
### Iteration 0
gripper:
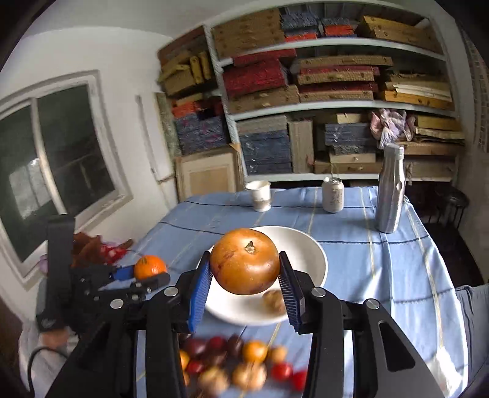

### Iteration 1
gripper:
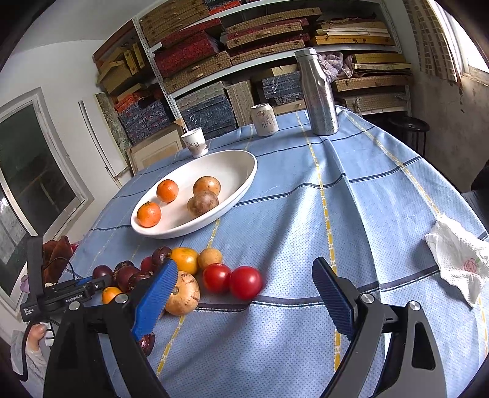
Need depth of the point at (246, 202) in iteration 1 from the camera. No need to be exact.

Maybe 1 ft.


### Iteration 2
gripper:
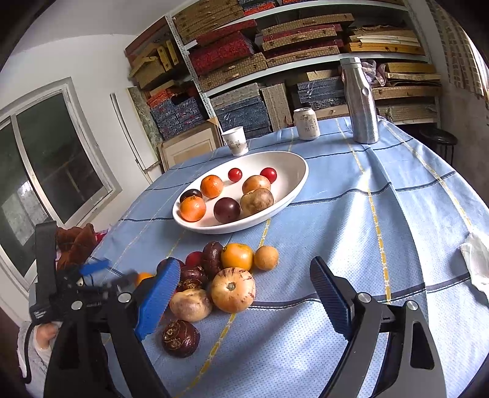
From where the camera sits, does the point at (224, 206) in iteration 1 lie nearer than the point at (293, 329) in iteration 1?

No.


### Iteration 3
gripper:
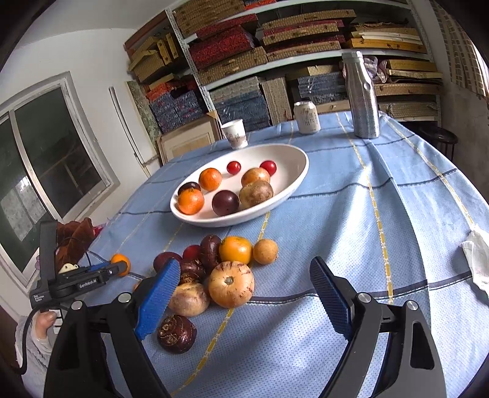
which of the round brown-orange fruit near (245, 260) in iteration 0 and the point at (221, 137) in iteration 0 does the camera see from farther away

The point at (221, 137) in iteration 0 is the farther one.

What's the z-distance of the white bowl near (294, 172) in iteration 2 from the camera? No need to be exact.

It's roughly 1 ft from the lens.


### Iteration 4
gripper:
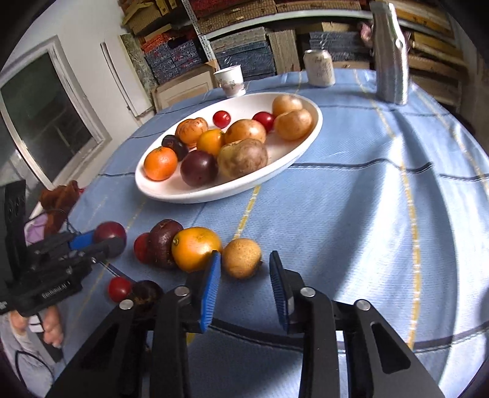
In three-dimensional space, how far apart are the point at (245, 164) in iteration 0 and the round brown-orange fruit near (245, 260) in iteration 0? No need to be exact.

Somewhere around 5 ft.

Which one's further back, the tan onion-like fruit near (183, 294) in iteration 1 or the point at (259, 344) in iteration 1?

The farther one is the tan onion-like fruit near (183, 294) in iteration 1.

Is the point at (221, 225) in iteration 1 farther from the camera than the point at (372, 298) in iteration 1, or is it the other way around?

That's the point at (221, 225) in iteration 1.

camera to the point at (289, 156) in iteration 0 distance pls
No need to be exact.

Roughly 4 ft from the viewpoint.

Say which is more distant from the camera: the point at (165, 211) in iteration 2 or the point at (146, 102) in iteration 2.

The point at (146, 102) in iteration 2 is deeper.

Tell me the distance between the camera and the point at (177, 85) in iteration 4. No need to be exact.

The point at (177, 85) in iteration 4 sits about 4 ft away.

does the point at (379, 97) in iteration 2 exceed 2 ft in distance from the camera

Yes.

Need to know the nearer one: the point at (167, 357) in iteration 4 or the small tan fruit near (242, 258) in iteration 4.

That would be the point at (167, 357) in iteration 4.

